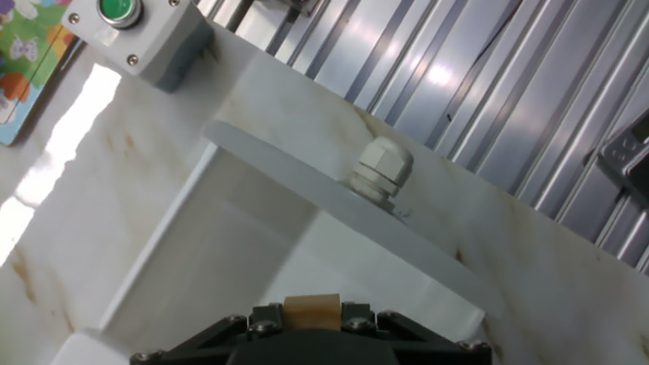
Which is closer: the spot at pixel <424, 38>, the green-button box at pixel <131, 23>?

the green-button box at pixel <131, 23>

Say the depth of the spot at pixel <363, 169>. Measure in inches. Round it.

approximately 10 in

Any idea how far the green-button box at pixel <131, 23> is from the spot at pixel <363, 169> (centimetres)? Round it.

approximately 21 cm

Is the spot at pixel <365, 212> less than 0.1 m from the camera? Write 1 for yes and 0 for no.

0

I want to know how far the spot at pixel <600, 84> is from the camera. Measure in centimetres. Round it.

approximately 42 cm

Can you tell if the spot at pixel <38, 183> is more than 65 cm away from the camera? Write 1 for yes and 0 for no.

0

